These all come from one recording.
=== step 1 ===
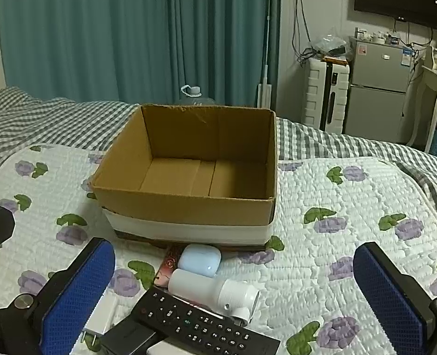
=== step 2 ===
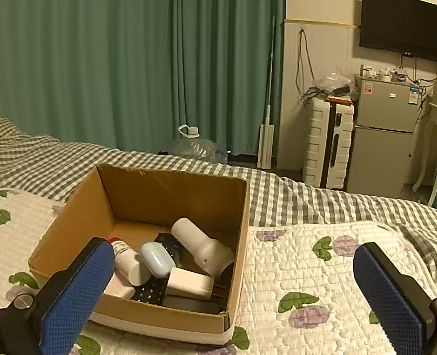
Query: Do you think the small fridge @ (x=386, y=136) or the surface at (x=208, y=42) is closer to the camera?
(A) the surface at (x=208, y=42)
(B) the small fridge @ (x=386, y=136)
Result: B
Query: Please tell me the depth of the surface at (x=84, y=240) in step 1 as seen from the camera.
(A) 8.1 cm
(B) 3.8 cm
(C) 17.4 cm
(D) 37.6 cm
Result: D
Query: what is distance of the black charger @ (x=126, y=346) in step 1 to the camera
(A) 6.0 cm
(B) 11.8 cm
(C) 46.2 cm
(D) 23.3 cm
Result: D
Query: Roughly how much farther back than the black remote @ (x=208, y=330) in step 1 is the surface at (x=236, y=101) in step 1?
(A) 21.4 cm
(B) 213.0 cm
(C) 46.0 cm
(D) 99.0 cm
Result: B
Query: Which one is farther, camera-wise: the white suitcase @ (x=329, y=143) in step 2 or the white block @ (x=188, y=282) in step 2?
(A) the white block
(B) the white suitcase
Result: B
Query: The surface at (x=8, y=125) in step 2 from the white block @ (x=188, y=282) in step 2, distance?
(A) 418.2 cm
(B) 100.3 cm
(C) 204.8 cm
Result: B
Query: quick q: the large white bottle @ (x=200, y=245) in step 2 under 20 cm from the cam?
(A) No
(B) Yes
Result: A
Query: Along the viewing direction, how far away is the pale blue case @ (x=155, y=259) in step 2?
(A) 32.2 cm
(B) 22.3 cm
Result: A
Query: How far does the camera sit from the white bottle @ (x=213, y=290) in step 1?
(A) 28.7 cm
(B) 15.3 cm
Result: A
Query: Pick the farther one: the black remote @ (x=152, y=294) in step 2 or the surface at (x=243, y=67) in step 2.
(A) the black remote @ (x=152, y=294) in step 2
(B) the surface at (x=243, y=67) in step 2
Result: B
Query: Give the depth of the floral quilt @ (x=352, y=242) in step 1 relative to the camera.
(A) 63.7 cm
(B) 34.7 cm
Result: B
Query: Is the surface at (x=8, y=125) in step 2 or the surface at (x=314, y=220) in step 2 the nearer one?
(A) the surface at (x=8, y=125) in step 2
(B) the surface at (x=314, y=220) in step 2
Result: B
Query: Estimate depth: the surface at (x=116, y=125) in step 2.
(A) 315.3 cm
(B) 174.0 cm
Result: B
